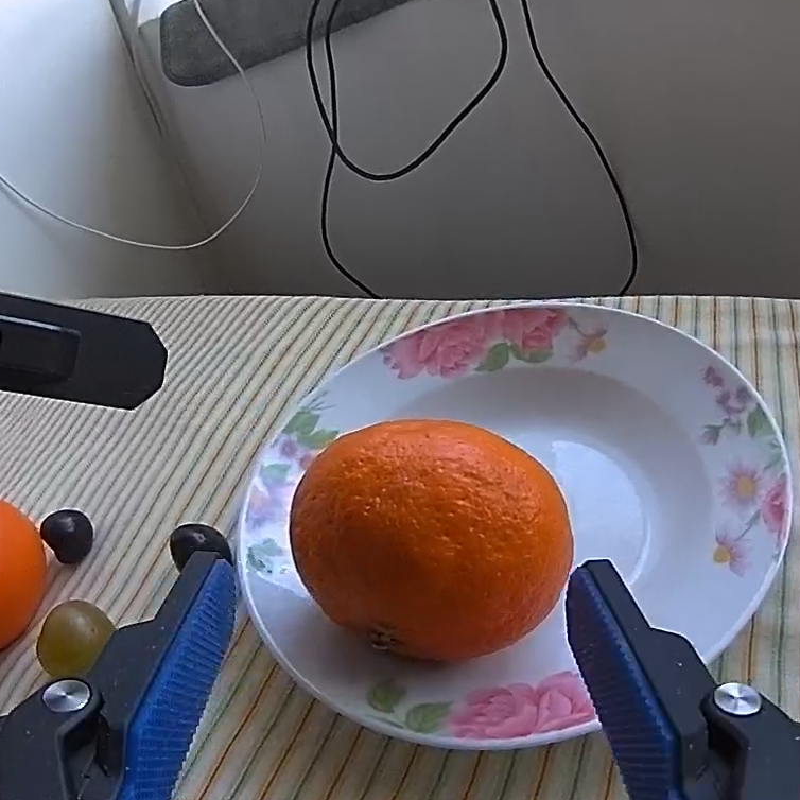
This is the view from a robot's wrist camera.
Measured from the camera, the big orange @ (429, 534) is 144 millimeters away.
The span of the big orange @ (429, 534) from edge to edge is 70 millimeters.
The green fruit @ (74, 633) has a depth from the camera of 197 millimeters.
Of the dark round fruit @ (69, 534) and the white flowered plate, the more remote from the camera is the dark round fruit.
